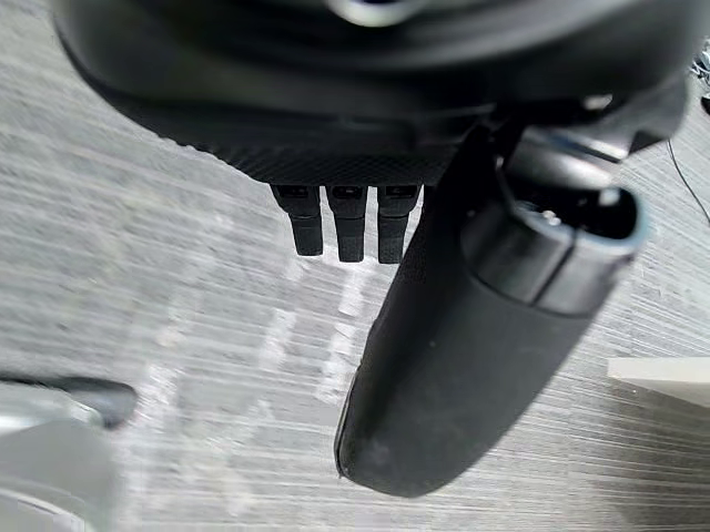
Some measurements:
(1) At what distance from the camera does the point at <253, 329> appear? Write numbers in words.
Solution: twenty-three inches
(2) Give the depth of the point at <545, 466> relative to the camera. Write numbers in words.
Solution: thirty-two inches
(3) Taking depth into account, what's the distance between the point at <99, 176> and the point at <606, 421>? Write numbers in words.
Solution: fifty-one inches
